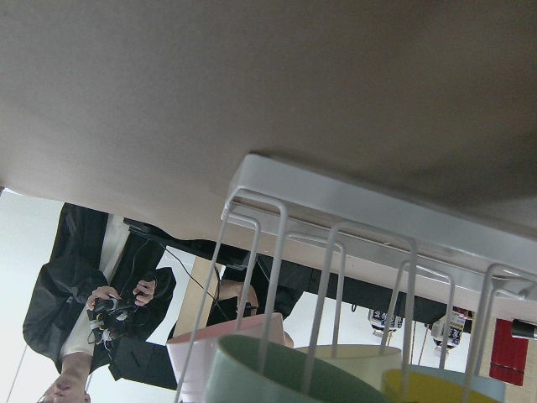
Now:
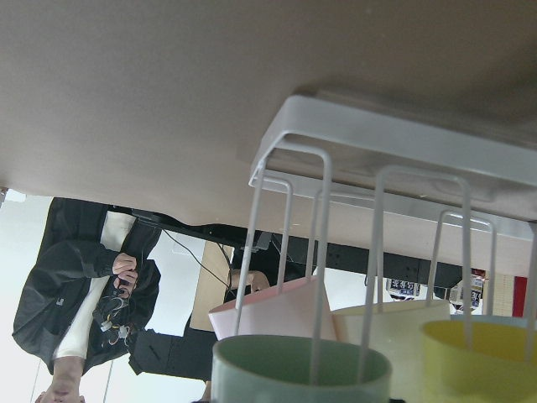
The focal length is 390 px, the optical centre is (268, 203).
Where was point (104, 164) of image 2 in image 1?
[92, 180]
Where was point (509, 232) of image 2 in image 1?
[470, 286]
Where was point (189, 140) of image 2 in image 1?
[166, 173]
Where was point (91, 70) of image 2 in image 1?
[71, 113]
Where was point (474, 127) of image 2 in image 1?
[414, 198]
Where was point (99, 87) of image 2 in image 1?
[79, 125]
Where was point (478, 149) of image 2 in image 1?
[416, 218]
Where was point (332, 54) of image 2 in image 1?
[276, 132]
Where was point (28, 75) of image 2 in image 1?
[15, 108]
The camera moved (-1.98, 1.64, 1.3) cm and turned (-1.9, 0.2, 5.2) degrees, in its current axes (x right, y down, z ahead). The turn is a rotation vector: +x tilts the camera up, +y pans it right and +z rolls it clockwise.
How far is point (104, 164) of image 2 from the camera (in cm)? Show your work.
In image 1: (92, 180)
Lens distortion: small
Without the rotation = (92, 180) rotated by (1.9, -0.2, -5.2) degrees = (88, 183)
Disparity in y = 183 - 164 = 19 px
Pixels from centre = 183 - 203 = -20 px
Depth = (focal length * move down - pixels from centre * move ahead) / disparity = (390 * 1.64 - (-20) * 1.3) / 19 = (639.6 - (-26)) / 19 = 665.6 / 19 = 35.0 cm
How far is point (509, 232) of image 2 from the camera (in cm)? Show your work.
In image 1: (470, 286)
Lens distortion: small
Without the rotation = (470, 286) rotated by (1.9, -0.2, -5.2) degrees = (473, 254)
Disparity in x = 473 - 509 = -36 px
Pixels from centre = 473 - 268 = 205 px
Depth = (focal length * move right - pixels from centre * move ahead) / disparity = (390 * (-1.98) - 205 * 1.3) / (-36) = (-772.2 - 266.5) / (-36) = -1038.7 / (-36) = 28.9 cm
